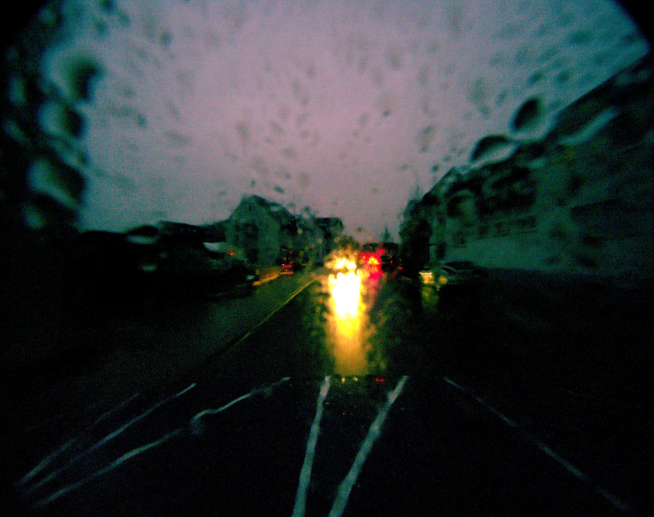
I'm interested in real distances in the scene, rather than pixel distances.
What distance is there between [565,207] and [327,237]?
4934 cm

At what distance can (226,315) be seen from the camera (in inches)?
269

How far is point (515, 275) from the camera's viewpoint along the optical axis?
40.9ft

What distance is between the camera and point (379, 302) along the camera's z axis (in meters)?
8.73

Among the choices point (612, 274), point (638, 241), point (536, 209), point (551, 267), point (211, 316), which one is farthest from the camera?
point (536, 209)

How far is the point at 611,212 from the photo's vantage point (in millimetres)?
8027

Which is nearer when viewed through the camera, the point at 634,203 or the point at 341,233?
the point at 634,203

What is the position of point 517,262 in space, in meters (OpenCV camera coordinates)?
(10.11, 0.07, 12.29)

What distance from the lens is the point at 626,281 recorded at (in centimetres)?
755

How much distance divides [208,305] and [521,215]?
50.3 ft

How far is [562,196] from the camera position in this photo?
31.8 ft

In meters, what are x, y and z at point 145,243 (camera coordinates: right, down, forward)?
(-6.75, -0.64, 8.46)

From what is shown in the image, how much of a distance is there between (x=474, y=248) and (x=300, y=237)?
34848 millimetres

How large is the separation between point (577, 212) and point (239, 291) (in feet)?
48.1

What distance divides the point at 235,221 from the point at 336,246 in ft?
88.6

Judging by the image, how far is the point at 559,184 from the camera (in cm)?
985

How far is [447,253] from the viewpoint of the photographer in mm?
20444

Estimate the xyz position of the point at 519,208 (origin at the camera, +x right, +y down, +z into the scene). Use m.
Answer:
(10.06, -2.76, 12.11)

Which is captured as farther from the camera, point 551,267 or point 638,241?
point 551,267

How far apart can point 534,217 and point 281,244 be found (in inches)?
1284

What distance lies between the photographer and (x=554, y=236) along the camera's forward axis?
1009cm

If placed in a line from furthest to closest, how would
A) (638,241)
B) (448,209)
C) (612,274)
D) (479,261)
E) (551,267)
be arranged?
(448,209) → (479,261) → (551,267) → (612,274) → (638,241)
